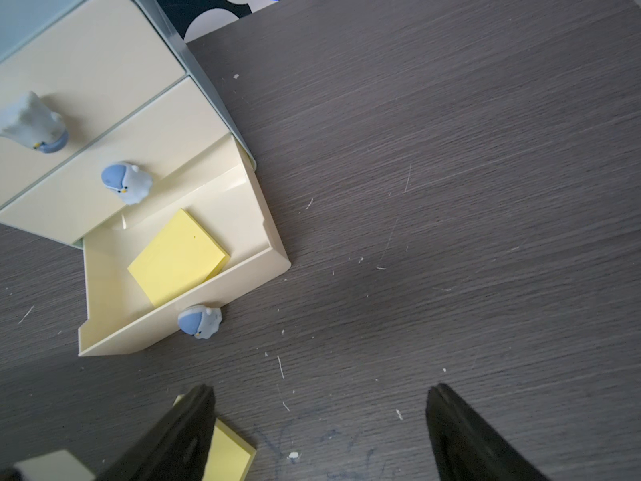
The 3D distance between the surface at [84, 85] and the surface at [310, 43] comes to 26.2 cm.
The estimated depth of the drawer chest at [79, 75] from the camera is 15.3 cm.
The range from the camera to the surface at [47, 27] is 13.7 cm.
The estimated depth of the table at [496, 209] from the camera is 21.1 cm.
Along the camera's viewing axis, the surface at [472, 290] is 19.6 cm out.
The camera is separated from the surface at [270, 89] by 32.9 cm.
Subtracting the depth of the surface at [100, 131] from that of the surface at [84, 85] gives -2.6 cm.
